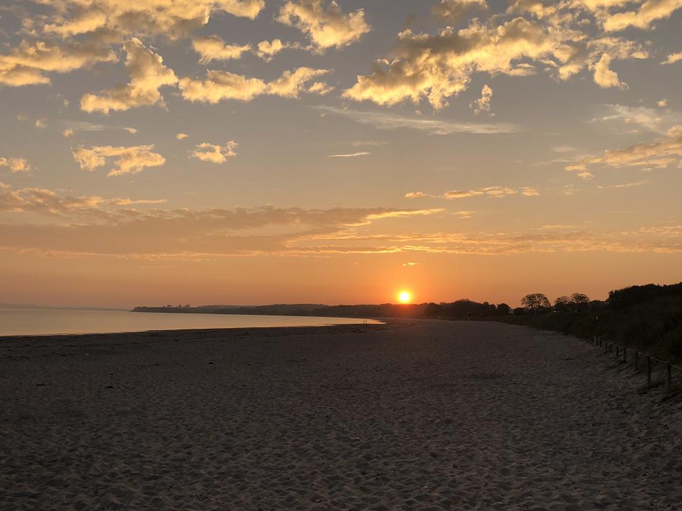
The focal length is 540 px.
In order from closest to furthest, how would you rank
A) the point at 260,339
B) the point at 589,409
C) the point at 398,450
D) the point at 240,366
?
the point at 398,450 → the point at 589,409 → the point at 240,366 → the point at 260,339

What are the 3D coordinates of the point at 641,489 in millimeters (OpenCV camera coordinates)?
(5808, 4529, 10358)

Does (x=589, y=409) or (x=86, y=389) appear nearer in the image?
(x=589, y=409)

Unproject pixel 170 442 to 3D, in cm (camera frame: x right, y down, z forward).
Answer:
(-456, 502, 1464)

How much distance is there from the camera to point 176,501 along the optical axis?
10.1 metres

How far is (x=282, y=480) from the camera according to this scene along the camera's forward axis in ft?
37.0

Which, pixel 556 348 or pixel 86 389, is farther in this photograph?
pixel 556 348

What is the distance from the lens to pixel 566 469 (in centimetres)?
1181

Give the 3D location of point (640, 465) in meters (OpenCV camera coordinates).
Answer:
(6.64, 4.68, 11.89)

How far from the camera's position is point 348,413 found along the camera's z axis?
18.6m

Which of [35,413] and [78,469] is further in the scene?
[35,413]

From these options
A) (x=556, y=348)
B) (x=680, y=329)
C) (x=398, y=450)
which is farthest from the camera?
(x=556, y=348)

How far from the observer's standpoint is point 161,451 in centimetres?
1371

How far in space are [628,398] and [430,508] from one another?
1337 cm

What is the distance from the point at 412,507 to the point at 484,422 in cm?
789

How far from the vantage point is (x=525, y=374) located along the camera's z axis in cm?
2862

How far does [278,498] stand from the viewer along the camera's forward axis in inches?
400

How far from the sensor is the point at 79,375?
2910 cm

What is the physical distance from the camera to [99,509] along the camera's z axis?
9.70m

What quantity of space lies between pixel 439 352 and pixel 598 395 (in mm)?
23933

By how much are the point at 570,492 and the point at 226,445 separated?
843 cm

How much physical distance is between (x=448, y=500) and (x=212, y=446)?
22.5 feet

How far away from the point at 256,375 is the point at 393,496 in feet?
67.6
